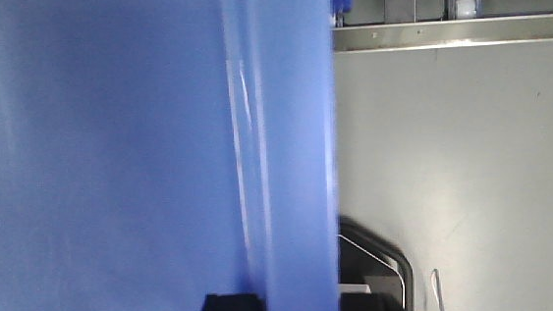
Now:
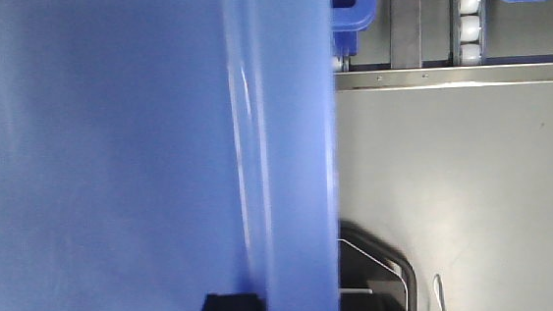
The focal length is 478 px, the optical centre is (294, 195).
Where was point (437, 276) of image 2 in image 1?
[435, 271]
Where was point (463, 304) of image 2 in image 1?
[460, 298]
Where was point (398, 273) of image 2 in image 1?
[394, 268]
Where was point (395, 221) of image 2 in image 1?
[392, 215]
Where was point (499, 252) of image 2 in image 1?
[496, 246]
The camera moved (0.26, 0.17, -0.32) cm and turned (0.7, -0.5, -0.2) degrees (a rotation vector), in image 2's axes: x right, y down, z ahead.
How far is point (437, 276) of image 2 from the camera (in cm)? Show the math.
Match in image 1: (435, 271)
Lens distortion: small
Corrected for the turn = (435, 271) rotated by (-0.7, 0.5, 0.2) degrees = (440, 278)
Shift in x = 440 - 437 = 3 px, too small to triangulate
Estimated depth: about 98.4 cm
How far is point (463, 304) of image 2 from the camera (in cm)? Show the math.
Match in image 1: (460, 298)
Lens distortion: small
Corrected for the turn = (460, 298) rotated by (-0.7, 0.5, 0.2) degrees = (465, 305)
Shift in x = 465 - 463 = 2 px, too small to triangulate
Estimated depth: about 98.1 cm
